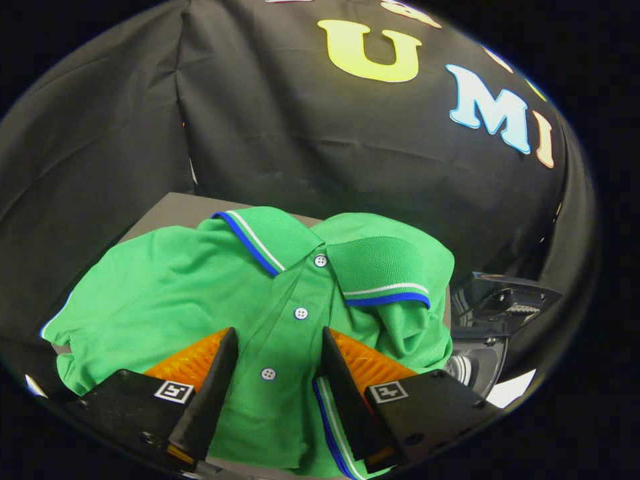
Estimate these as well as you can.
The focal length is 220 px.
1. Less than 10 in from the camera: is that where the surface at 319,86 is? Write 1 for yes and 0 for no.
0
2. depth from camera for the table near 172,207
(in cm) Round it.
22 cm
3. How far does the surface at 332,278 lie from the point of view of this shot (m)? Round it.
0.14 m
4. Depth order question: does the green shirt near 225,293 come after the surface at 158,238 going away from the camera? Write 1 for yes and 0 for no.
0
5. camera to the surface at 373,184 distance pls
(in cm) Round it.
71 cm
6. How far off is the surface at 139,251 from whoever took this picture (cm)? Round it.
15 cm
